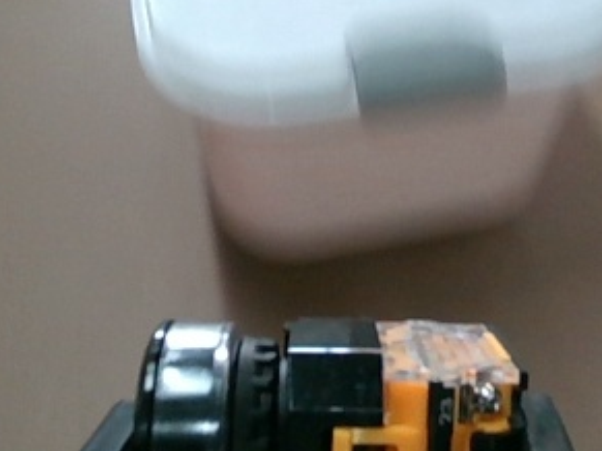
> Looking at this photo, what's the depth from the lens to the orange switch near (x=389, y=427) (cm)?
14.0 cm.
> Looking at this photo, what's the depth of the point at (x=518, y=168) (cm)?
39.3 cm.
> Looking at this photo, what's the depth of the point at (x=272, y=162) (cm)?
34.7 cm.
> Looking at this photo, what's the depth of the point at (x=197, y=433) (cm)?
14.0 cm.
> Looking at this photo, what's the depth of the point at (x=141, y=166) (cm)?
52.0 cm.
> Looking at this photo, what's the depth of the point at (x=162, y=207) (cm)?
49.8 cm.
